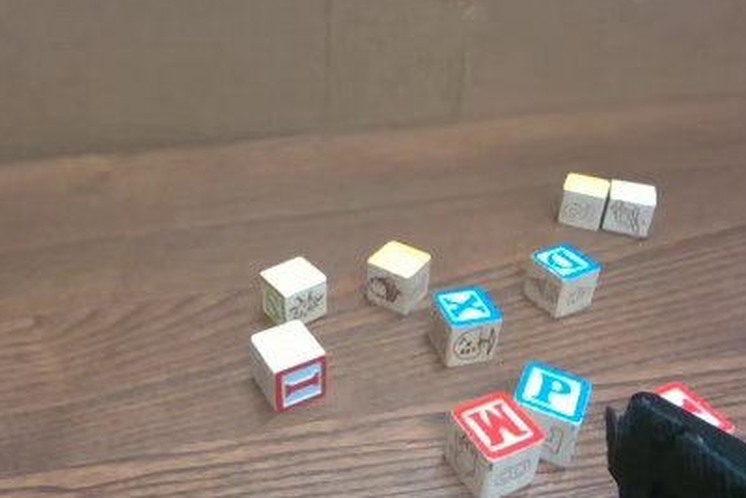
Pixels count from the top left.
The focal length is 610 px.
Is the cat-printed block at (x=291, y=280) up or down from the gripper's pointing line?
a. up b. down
b.

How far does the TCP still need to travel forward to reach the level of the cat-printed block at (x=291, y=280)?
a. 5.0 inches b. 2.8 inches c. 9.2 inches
c.

